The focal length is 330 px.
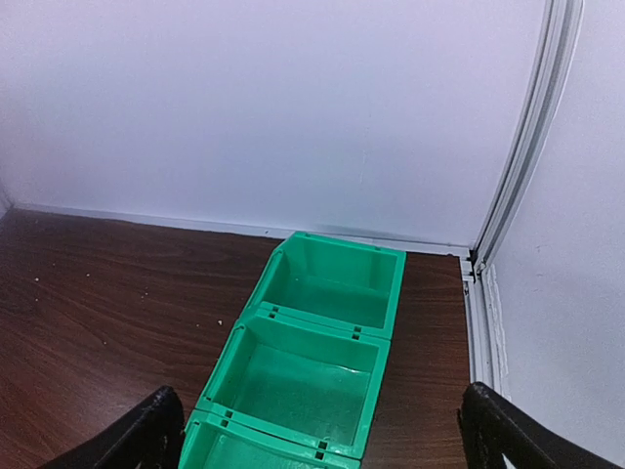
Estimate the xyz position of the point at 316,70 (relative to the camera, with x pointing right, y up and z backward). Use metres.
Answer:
(0.000, 0.188, -0.357)

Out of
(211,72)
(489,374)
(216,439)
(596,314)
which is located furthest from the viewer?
(211,72)

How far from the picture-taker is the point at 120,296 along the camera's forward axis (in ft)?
1.48

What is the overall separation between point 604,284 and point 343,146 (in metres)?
0.34

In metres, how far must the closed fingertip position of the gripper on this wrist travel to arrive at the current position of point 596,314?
0.25

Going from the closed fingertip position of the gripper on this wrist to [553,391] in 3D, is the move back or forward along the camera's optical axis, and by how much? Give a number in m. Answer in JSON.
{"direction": "forward", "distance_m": 0.137}

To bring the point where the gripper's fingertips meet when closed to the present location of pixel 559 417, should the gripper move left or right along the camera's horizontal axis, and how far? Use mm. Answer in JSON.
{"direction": "right", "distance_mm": 212}

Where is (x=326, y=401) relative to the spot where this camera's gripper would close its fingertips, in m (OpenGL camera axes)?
(0.009, -0.136, -0.250)

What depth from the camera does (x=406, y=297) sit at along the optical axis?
439mm

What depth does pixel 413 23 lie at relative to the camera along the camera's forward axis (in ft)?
0.97

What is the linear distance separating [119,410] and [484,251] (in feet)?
1.84

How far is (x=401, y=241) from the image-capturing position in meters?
0.51

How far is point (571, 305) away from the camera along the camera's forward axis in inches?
9.37

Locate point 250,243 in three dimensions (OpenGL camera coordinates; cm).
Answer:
(-10.6, -1.8, -52.0)

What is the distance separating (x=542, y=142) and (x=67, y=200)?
899mm

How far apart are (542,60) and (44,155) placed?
875mm

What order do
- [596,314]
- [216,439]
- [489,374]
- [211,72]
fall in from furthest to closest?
[211,72] > [489,374] > [216,439] > [596,314]

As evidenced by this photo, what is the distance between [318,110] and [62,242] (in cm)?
57.1

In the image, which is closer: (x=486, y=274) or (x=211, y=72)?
(x=211, y=72)

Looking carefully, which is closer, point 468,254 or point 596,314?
point 596,314

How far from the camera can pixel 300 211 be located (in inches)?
20.16

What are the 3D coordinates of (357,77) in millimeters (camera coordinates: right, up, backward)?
(47, 178, -353)

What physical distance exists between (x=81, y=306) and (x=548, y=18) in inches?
29.44

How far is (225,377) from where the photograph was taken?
32.3 centimetres

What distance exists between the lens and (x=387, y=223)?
0.50 m

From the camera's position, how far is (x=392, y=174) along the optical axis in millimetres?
437

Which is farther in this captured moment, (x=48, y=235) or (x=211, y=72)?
(x=48, y=235)
